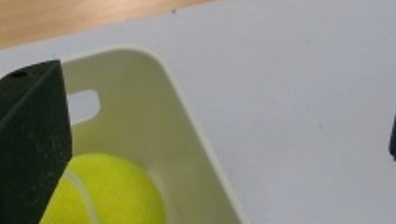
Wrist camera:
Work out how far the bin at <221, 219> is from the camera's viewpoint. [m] 0.164 m.
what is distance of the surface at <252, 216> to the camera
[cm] 24.7 cm.
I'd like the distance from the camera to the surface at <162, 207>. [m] 0.203 m.
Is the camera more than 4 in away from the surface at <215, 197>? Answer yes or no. Yes.
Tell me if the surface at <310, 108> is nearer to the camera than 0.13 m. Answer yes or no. No.
